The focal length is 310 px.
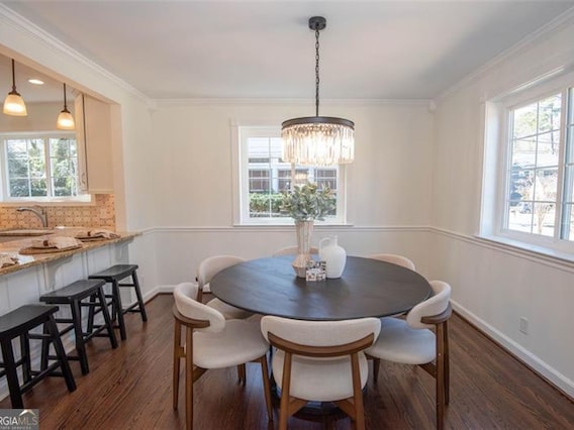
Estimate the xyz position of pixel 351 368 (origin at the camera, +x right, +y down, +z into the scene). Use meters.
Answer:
(0.30, 0.72, 1.45)

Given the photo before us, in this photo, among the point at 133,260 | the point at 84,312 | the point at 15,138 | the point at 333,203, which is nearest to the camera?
the point at 333,203

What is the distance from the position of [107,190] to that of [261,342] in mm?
2595

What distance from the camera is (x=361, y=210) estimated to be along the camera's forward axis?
3.96 m

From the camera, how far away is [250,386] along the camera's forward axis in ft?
7.15

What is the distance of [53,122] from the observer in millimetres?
4281

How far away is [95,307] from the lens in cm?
294

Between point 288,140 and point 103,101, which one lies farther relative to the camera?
point 103,101

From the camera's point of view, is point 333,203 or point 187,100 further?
point 187,100

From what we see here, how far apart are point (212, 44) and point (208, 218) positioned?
6.98ft

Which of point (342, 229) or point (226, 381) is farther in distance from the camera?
point (342, 229)

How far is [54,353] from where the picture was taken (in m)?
2.65

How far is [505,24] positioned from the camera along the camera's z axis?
206 centimetres

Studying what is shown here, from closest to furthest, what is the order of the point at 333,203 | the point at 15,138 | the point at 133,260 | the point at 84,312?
the point at 333,203, the point at 84,312, the point at 133,260, the point at 15,138

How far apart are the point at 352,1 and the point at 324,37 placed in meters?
0.45

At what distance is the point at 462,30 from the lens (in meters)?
2.16

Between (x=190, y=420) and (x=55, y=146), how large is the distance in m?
4.27

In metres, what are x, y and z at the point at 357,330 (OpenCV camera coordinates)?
(0.30, 0.50, 1.33)

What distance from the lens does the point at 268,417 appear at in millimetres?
1836

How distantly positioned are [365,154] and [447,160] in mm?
938

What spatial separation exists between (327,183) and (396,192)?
88 centimetres

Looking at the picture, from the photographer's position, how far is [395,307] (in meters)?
1.59

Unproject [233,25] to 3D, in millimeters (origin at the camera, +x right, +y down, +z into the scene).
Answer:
(-359, -1297, 2161)
